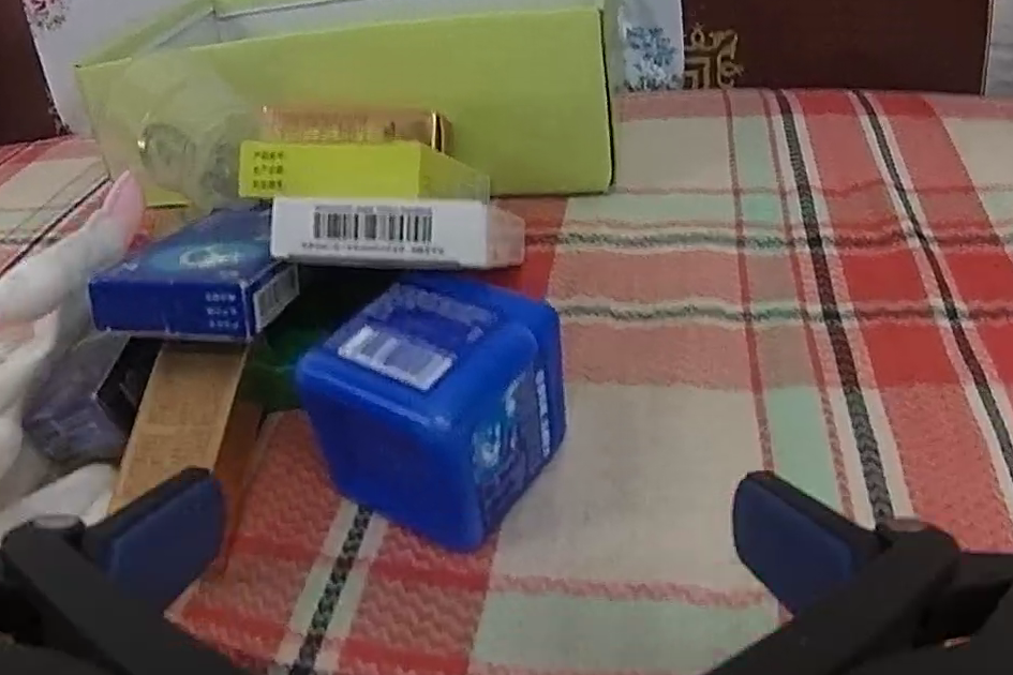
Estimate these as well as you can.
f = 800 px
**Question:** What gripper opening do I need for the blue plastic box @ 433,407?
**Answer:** ~7.3 centimetres.

